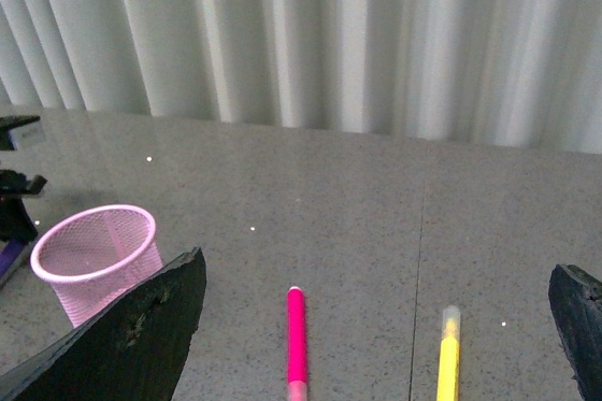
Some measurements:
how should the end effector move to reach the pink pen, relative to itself Left 4.4 cm, down 22.1 cm, forward 13.7 cm
